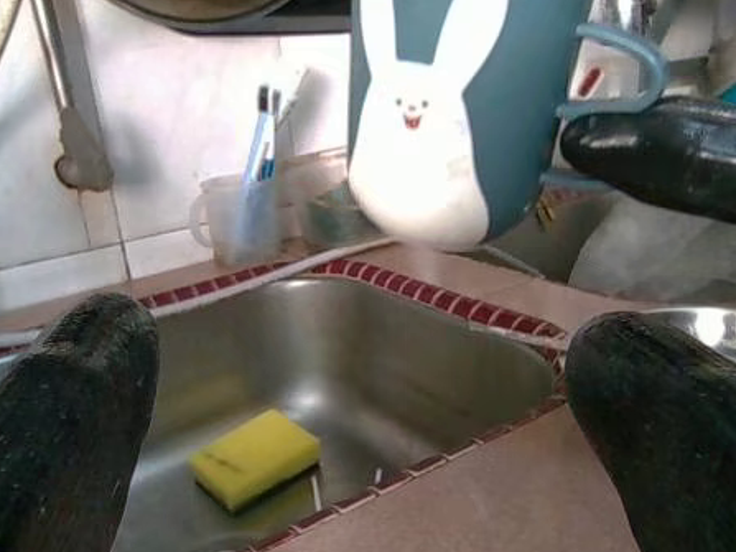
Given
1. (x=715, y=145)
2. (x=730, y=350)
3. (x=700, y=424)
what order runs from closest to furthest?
1. (x=700, y=424)
2. (x=715, y=145)
3. (x=730, y=350)

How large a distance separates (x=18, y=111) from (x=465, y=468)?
463mm

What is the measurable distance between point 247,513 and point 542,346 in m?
0.269

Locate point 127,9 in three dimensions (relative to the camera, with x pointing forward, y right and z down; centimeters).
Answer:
(54.8, -20.6, -22.7)

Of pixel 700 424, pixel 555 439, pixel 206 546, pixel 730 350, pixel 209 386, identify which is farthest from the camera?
pixel 209 386

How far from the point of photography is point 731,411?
74 millimetres

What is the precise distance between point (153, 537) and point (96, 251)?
25.8 cm

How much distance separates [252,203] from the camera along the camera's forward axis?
23.73 inches

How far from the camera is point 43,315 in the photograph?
0.537 m

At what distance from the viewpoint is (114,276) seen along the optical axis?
60.5cm

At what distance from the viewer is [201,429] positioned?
587 mm

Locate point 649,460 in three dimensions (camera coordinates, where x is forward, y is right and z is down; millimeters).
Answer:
(85, 35, 23)

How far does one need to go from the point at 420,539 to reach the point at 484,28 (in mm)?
184

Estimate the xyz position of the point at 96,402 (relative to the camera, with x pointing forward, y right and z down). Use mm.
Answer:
(72, -31, 14)

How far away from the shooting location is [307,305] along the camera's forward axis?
0.607m

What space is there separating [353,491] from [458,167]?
376 mm

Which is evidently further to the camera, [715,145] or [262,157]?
[262,157]

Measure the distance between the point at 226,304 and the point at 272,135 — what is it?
0.155 m

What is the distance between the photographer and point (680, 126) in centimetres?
21.2

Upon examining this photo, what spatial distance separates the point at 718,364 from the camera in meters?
0.082

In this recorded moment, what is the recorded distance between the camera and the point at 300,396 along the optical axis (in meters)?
0.628

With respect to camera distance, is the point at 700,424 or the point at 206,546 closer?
the point at 700,424

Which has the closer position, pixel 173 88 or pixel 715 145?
pixel 715 145
